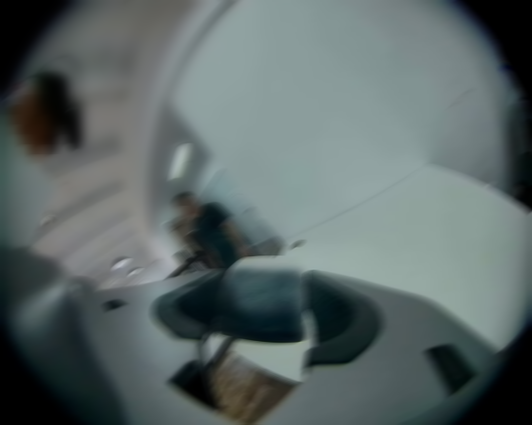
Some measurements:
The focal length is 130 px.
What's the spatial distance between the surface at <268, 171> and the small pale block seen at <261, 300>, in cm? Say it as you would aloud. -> Sixty-three centimetres.
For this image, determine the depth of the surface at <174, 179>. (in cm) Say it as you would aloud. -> Three hundred fifty-nine centimetres.
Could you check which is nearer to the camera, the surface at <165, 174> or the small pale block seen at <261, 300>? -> The small pale block seen at <261, 300>.
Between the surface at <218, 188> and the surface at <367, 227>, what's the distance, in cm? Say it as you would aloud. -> Four hundred twelve centimetres.
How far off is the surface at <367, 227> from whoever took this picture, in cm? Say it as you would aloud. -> Thirty-eight centimetres.
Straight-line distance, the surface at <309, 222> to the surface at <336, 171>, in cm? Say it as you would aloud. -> Thirty centimetres.
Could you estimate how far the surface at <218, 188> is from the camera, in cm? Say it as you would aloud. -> Three hundred ninety-five centimetres.
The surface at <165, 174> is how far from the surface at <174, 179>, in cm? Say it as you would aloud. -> Forty-three centimetres.
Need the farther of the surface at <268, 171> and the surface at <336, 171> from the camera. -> The surface at <268, 171>.
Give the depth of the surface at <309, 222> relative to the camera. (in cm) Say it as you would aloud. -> Sixty-seven centimetres.
